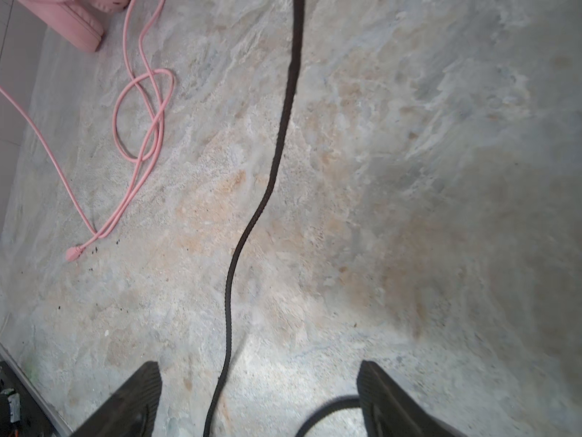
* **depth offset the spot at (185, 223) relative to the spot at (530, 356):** 4.0 inches
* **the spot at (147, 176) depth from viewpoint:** 10.8 inches
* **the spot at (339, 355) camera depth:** 6.6 inches
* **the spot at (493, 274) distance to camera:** 5.9 inches
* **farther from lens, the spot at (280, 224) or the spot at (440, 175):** the spot at (280, 224)
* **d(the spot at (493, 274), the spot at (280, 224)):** 5.2 inches
